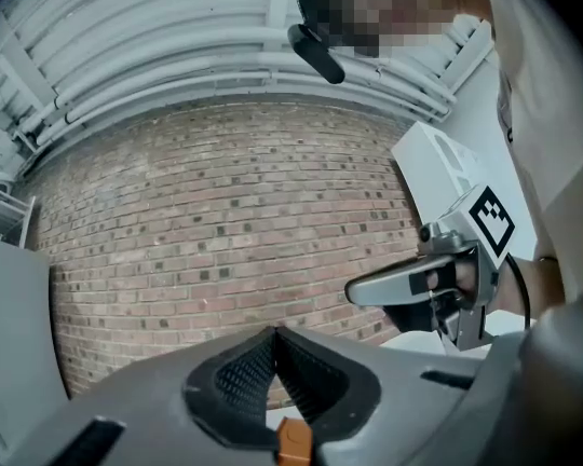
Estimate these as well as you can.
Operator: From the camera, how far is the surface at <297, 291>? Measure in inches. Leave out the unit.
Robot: 24.5
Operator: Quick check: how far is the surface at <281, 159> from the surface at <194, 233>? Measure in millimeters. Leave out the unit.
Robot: 557
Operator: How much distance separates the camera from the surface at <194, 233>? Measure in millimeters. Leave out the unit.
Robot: 607
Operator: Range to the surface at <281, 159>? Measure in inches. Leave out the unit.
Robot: 31.9
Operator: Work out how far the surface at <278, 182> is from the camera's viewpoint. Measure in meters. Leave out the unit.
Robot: 0.758
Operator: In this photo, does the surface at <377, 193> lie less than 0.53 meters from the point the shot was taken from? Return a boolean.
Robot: False
